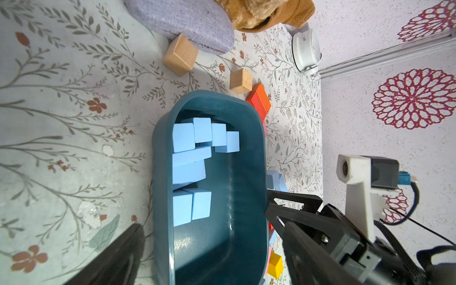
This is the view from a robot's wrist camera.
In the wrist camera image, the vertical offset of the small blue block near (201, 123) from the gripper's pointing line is 20 mm up.
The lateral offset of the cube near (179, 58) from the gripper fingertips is 44 mm left.
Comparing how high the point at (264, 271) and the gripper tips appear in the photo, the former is lower.
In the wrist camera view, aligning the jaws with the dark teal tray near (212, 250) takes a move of 6 mm left and 157 mm down.
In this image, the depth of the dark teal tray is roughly 238 mm.
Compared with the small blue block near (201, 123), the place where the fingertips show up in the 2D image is lower.
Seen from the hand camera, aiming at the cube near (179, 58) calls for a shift up.
